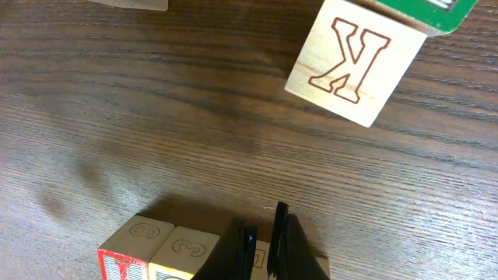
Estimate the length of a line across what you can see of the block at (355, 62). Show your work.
True size ≈ 3.0 cm
Edge pixels: (307, 40), (399, 82)
Size in the image = √((399 - 307)² + (82 - 40)²) = 101 px
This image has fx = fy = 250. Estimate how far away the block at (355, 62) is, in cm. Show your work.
Distance = focal length · true size / size in the image = 250 · 3.0 / 101 = 7.4 cm
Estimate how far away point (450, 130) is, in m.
0.10
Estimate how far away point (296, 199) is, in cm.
12.9
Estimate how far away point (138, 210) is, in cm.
15.8
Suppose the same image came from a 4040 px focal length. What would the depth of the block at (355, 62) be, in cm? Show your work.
Distance = focal length · true size / size in the image = 4040 · 3.0 / 101 = 120.0 cm
